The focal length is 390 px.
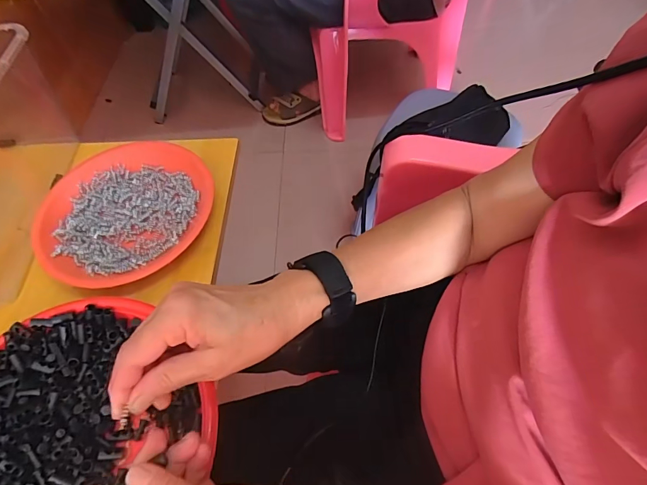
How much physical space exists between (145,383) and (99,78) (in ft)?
5.775

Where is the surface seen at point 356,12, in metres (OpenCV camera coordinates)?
(0.079, -0.549, 0.917)

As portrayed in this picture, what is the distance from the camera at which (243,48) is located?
4.264ft

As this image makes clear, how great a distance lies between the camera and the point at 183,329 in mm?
242

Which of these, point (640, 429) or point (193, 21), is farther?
point (193, 21)

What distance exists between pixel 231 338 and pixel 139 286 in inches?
7.88

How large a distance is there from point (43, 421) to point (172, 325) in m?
0.178

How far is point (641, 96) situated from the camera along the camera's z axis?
0.677 feet

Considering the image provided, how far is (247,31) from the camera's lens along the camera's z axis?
3.127ft

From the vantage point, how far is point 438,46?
109.9 centimetres

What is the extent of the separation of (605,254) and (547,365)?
0.256 ft

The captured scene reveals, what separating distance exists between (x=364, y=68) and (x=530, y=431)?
142.0 cm

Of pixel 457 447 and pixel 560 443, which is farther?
pixel 457 447

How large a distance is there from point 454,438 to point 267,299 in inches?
8.22

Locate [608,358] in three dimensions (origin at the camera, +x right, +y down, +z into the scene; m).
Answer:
(0.160, 0.065, 0.216)

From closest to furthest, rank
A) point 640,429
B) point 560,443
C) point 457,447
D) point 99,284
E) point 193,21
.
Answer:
point 640,429
point 560,443
point 457,447
point 99,284
point 193,21

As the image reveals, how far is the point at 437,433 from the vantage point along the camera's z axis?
1.120 ft

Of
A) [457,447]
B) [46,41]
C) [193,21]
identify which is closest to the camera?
[457,447]

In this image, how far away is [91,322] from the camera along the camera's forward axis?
356 mm

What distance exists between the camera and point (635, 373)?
0.201 meters

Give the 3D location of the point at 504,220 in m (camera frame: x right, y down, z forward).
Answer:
(0.153, -0.018, 0.326)

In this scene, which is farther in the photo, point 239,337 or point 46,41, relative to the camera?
point 46,41

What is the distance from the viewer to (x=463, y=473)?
0.328 metres
